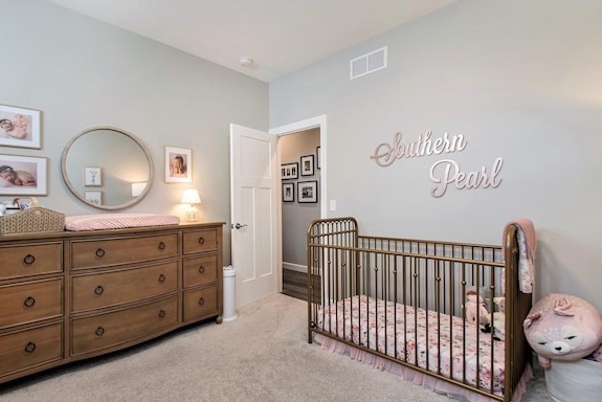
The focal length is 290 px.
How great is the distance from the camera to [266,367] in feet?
6.41

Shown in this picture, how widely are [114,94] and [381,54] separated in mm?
2371

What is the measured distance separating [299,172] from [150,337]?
3.13 metres

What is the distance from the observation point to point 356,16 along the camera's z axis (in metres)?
2.34

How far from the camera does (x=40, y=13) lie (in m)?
2.00

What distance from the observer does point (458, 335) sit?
1891 mm

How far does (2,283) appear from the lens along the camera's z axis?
1.58 meters

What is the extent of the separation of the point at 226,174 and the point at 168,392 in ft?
6.86

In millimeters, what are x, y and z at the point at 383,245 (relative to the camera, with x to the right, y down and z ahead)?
(740, 398, 2668)

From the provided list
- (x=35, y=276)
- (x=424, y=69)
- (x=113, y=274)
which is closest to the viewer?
(x=35, y=276)

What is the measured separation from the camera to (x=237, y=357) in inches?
82.0

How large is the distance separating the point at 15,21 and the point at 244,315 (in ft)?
9.67

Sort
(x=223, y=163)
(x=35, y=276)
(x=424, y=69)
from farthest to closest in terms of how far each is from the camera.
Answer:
(x=223, y=163), (x=424, y=69), (x=35, y=276)

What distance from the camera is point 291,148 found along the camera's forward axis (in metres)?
4.79

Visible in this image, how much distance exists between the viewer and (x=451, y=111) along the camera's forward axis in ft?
7.47

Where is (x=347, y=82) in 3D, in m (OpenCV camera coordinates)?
(0.45, -1.19, 2.89)

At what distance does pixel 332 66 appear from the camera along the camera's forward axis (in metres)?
3.00

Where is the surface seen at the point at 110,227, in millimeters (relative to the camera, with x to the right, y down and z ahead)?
(-1363, 188, 2009)

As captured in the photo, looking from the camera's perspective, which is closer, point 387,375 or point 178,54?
point 387,375

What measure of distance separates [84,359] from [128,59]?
94.2 inches

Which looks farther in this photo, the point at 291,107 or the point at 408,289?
the point at 291,107

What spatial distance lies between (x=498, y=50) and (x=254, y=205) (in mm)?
2502

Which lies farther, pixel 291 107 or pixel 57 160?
pixel 291 107
